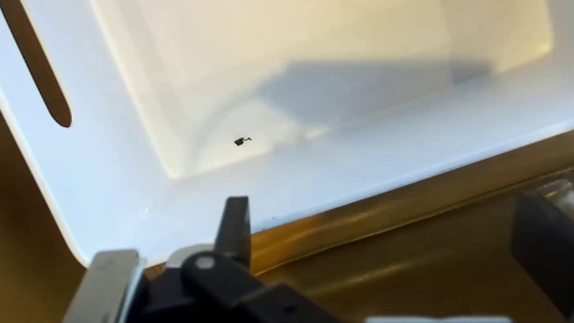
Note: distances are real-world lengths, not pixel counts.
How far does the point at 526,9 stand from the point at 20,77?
376 millimetres

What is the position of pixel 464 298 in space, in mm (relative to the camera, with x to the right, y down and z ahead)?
(170, 131, 462)

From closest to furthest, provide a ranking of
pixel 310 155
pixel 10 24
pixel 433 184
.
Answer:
pixel 10 24 < pixel 310 155 < pixel 433 184

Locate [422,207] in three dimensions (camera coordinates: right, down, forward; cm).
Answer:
(12.4, 4.2, 43.9)

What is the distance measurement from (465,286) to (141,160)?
31.9 centimetres

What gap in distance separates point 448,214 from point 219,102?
0.753 ft

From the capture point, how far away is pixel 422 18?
395mm

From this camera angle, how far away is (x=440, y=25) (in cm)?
39.6

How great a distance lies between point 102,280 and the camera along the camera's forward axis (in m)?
0.109

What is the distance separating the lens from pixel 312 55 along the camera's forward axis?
1.332ft

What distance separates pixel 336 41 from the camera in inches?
15.85

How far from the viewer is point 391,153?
12.51 inches

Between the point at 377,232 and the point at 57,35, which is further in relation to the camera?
the point at 377,232

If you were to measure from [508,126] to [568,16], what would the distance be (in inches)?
5.63

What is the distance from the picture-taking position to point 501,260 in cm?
44.7

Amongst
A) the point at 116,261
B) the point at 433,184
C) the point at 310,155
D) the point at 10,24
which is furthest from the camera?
the point at 433,184

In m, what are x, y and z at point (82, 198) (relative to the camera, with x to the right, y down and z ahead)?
(-0.131, 0.024, 0.315)

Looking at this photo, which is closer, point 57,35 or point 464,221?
point 57,35

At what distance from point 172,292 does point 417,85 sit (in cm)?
33.7

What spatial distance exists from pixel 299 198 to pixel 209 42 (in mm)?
181

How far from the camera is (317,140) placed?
411 mm

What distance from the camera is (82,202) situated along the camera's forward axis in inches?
12.35

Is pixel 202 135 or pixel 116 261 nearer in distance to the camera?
pixel 116 261
